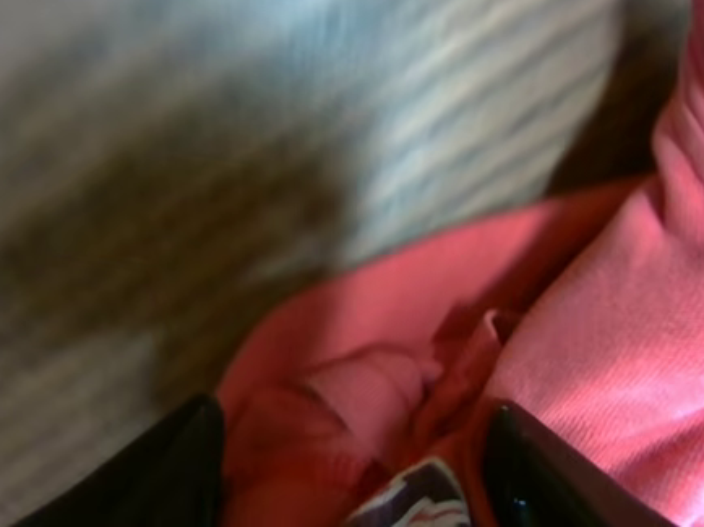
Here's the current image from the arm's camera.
**Question:** Is the red cloth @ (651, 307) positioned to the left or right of the gripper in this frame?
**Answer:** right

**Question:** The red cloth is how far from the camera? A rough figure will do.
**Answer:** around 4 inches

